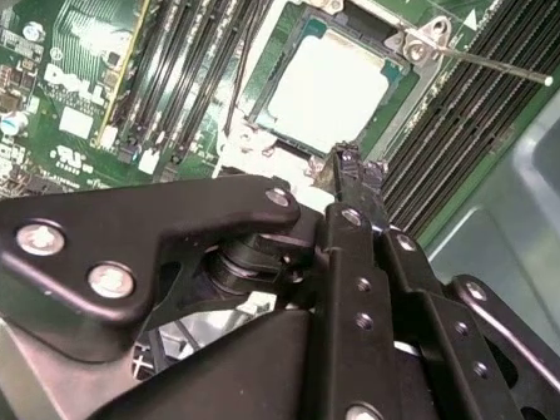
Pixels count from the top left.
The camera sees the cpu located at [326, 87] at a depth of 8 in.
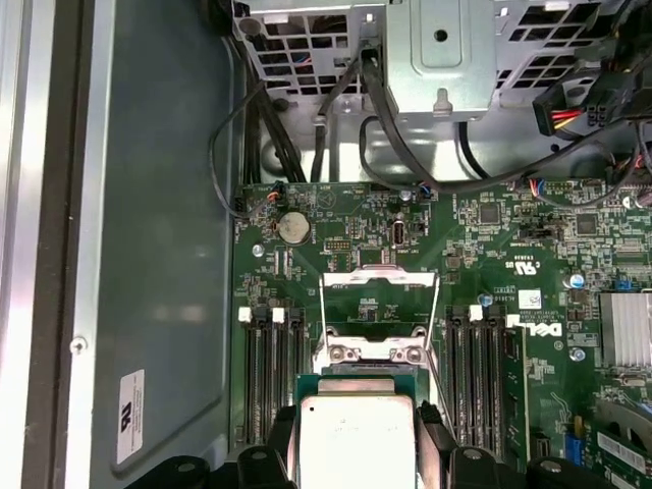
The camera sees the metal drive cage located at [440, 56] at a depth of 7 in.
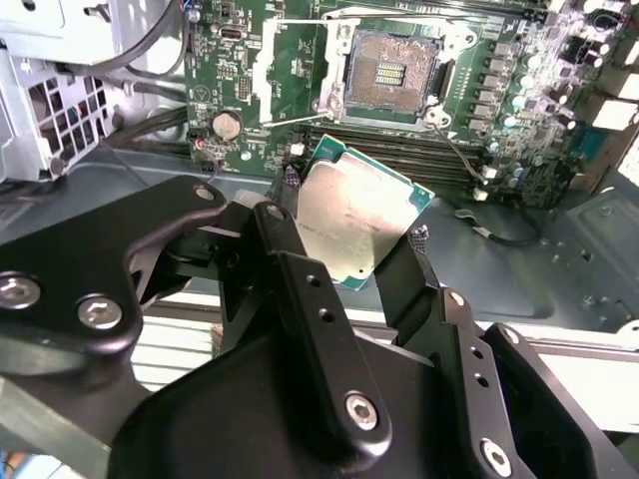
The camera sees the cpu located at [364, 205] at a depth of 6 in.
